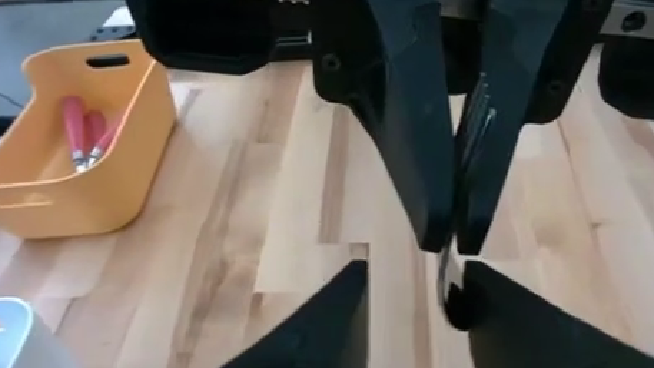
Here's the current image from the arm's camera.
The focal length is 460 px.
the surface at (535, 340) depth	6 centimetres
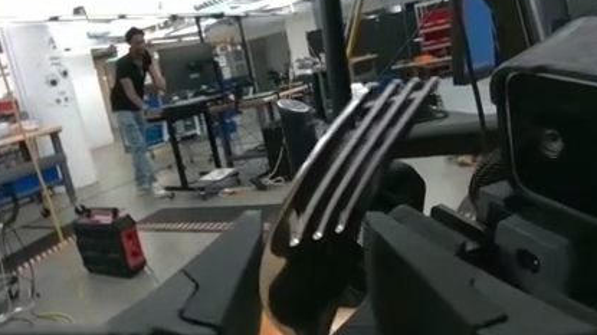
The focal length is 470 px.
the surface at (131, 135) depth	458 centimetres
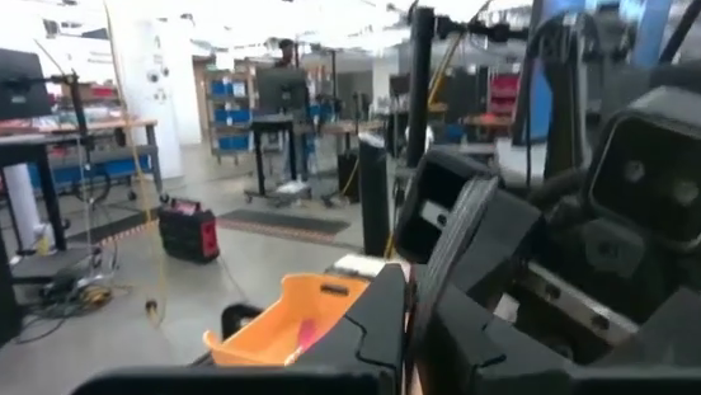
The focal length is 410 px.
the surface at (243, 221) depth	406 centimetres
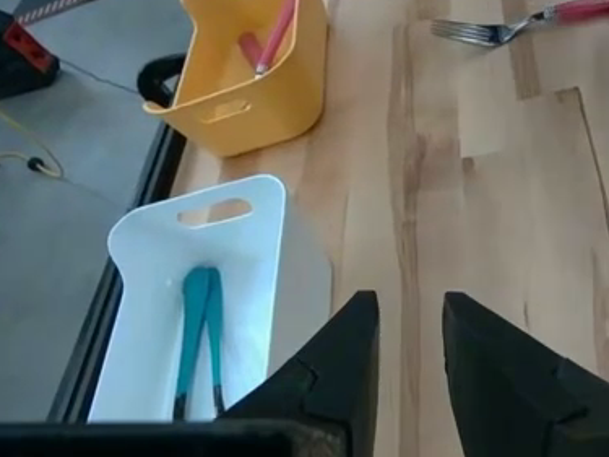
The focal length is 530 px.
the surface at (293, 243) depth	31 centimetres
